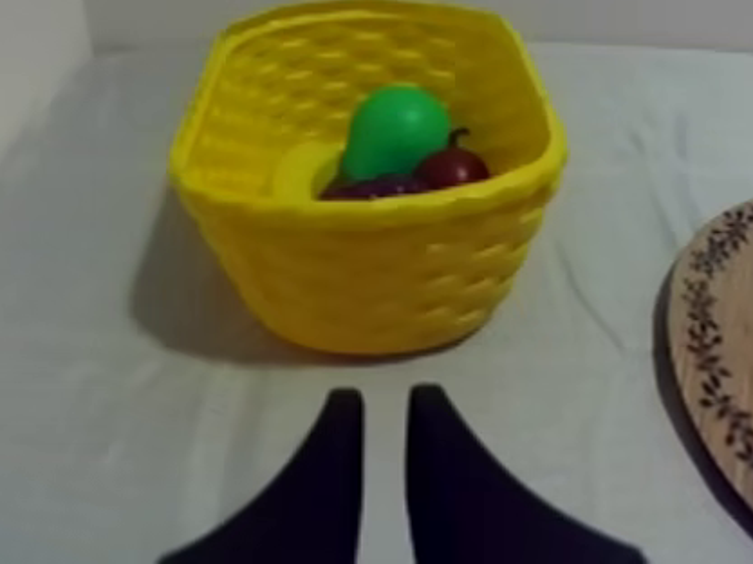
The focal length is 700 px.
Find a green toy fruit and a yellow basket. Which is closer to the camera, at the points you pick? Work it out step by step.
Green toy fruit: pixel (399, 131), depth ≈ 43.8 cm
Yellow basket: pixel (371, 277), depth ≈ 30.8 cm
Comparison: 30.8 < 43.8
Answer: yellow basket
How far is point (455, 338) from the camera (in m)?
0.369
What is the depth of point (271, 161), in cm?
47.3
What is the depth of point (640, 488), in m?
0.286
